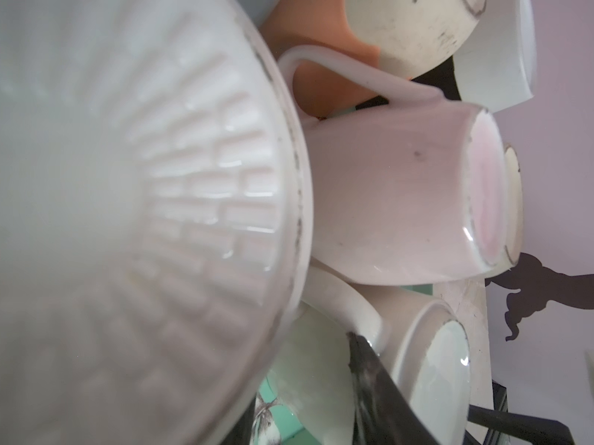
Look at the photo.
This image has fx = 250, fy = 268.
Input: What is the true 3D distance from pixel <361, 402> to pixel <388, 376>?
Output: 1.1 cm
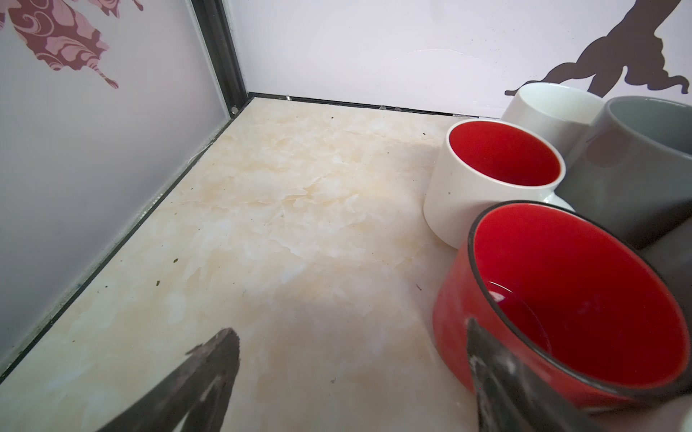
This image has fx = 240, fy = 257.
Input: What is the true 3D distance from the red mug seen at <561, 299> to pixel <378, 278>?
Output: 12.1 cm
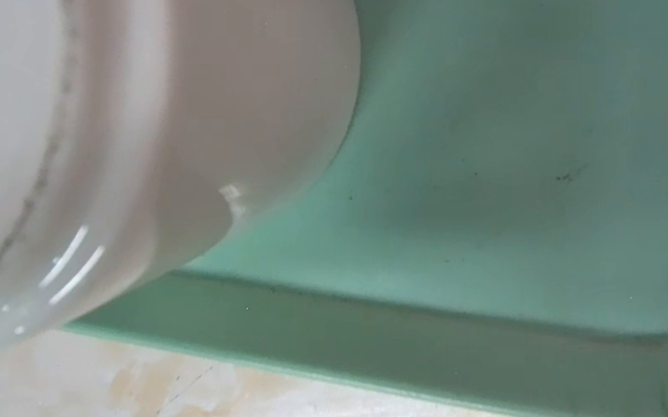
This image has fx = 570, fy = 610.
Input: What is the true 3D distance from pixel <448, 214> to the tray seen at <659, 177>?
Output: 4.8 cm
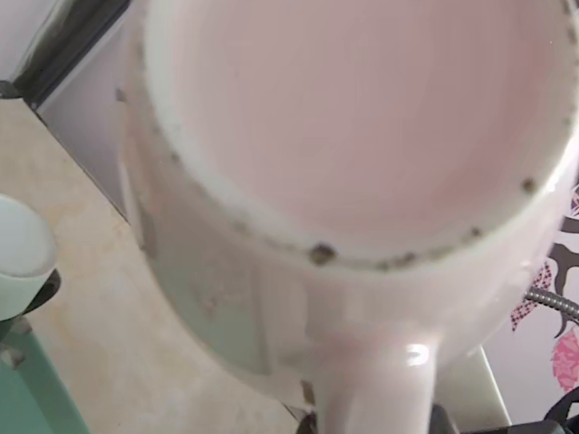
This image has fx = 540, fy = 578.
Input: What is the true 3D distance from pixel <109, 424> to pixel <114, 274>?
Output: 16.1 cm
